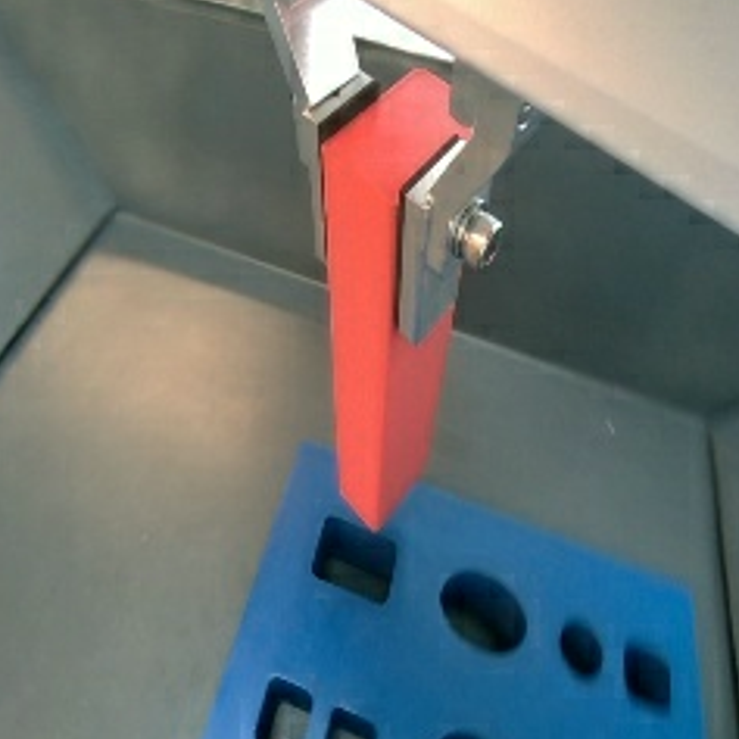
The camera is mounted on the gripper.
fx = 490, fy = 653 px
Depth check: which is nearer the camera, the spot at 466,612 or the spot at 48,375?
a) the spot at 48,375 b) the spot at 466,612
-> b
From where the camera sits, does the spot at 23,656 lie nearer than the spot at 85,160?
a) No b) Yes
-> b
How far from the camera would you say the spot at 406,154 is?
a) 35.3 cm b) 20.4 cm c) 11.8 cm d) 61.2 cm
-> c
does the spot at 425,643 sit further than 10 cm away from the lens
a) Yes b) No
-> a
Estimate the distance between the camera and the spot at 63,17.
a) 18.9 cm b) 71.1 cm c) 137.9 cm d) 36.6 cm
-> d
